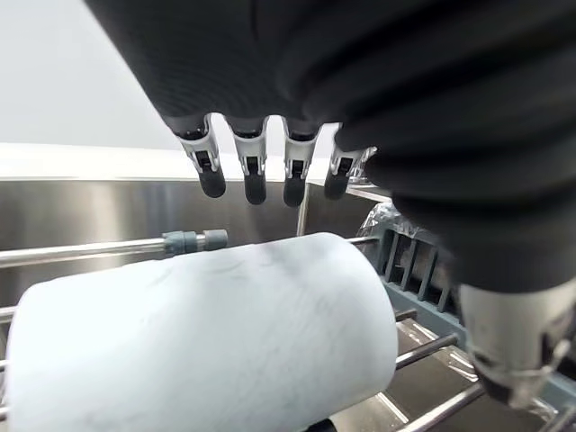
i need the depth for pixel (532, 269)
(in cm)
6.6 cm
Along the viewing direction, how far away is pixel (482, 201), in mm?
62 mm
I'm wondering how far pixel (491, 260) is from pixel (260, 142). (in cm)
11.4 cm
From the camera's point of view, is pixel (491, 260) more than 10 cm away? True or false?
False
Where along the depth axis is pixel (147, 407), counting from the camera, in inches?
3.2 in
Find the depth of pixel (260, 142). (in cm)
14.5 cm
